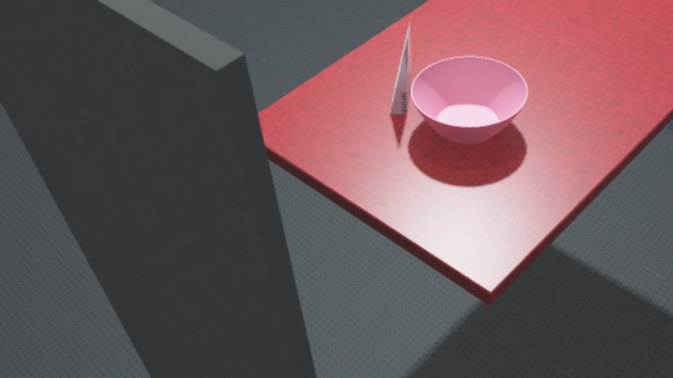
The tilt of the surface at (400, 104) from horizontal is 90 degrees.
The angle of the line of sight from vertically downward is 45 degrees.
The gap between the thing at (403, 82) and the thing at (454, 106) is 13 mm.
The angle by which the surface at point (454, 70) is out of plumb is 26 degrees.
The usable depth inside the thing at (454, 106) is 65 mm.
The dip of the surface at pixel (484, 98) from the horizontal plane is 54 degrees.
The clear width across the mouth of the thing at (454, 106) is 171 mm.
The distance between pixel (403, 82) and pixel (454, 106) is 101 mm.
